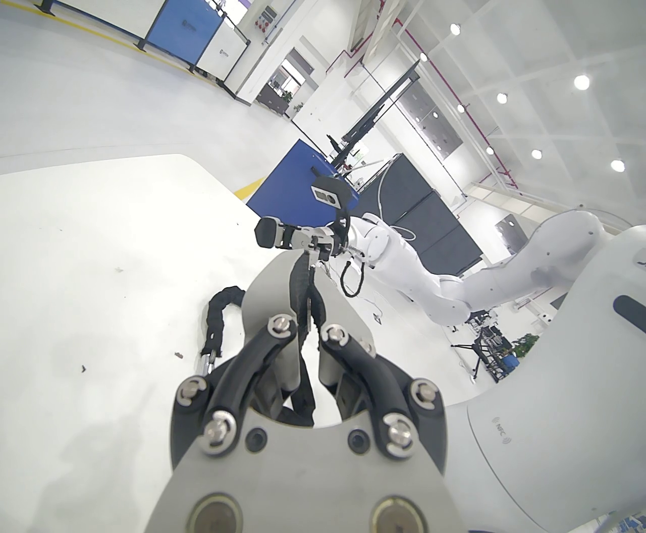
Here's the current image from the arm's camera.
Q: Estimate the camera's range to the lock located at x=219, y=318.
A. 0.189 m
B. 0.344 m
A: B
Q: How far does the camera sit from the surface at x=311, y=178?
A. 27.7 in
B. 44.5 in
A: B
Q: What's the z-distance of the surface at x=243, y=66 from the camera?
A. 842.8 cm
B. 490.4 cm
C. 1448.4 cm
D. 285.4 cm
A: B
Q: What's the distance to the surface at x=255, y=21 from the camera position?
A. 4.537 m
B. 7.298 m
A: A
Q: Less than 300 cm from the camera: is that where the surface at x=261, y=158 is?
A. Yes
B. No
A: B
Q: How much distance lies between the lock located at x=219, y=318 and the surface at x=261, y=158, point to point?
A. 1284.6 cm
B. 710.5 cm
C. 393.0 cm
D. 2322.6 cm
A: C
